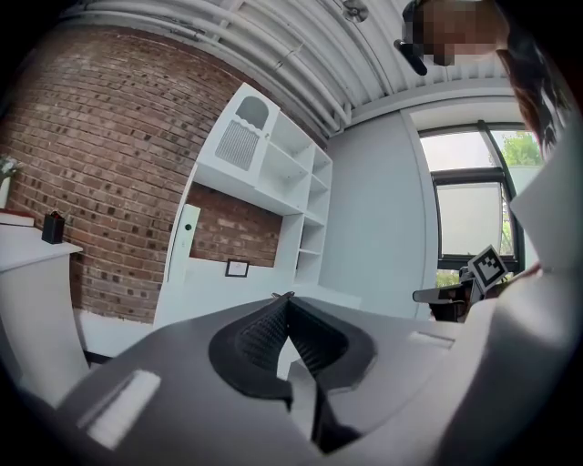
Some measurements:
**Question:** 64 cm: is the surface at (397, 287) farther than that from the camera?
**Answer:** Yes

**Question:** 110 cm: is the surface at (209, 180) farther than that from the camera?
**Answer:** No

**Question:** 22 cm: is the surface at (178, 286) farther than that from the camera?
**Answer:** Yes

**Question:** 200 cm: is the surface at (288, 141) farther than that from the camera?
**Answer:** No

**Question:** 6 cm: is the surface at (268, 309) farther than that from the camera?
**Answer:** Yes

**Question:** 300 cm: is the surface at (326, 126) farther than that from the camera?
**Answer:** No

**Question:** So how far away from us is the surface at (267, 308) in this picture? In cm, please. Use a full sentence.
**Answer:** The range from the camera to the surface at (267, 308) is 8.6 cm.

